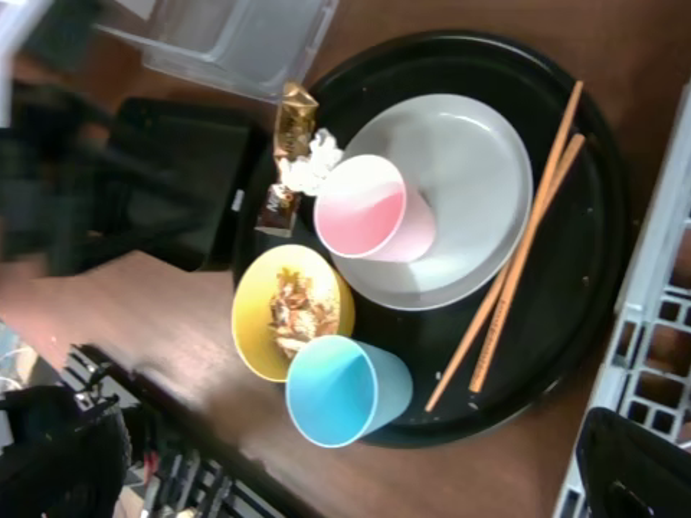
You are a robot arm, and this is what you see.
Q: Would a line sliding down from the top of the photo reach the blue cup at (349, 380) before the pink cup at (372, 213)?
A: no
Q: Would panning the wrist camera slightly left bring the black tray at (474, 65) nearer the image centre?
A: no
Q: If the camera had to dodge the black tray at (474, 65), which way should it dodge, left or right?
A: left
